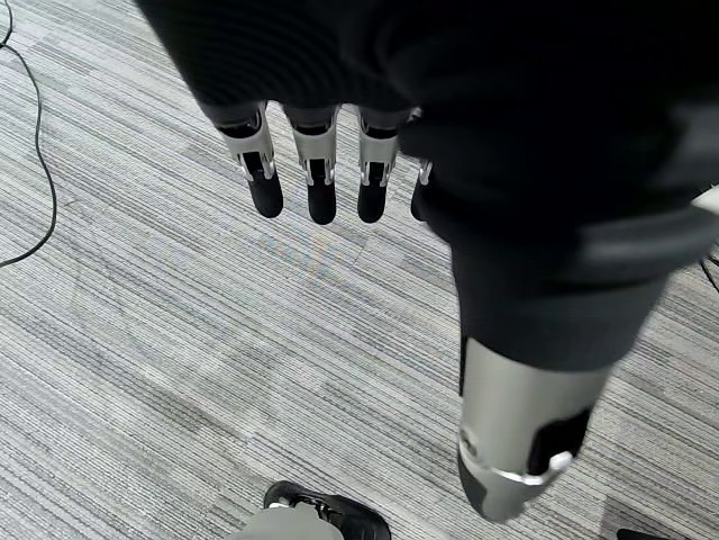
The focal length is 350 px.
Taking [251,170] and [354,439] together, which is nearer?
[251,170]

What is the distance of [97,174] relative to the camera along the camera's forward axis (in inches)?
26.68

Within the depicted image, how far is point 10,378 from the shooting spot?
1.721 ft

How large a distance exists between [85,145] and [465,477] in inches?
36.01

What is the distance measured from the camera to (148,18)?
5.6cm

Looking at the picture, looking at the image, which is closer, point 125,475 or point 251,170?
point 251,170

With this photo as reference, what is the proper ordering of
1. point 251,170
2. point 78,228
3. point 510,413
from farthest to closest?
1. point 78,228
2. point 251,170
3. point 510,413

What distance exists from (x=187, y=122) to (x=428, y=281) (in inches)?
23.86

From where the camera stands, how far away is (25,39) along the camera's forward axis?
790 millimetres

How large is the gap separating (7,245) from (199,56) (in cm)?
82.7

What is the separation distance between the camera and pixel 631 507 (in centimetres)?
55.0

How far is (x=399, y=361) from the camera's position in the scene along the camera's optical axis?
0.59m

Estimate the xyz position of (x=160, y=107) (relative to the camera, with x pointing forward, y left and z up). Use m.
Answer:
(0.747, 0.444, 0.394)

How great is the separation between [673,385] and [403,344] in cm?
49.5

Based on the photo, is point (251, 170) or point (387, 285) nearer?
point (251, 170)

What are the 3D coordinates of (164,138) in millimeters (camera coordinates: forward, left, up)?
(719, 418, 314)

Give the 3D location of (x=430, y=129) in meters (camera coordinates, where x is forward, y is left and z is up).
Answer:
(0.050, -0.009, 0.023)

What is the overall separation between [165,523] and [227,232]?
460 mm

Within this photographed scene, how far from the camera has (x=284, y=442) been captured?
20.79 inches

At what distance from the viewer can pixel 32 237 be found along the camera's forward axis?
62.6 centimetres

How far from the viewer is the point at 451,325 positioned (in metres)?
0.62

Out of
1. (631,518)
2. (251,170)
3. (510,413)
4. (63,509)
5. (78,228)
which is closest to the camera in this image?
(510,413)

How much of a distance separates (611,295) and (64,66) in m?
1.13
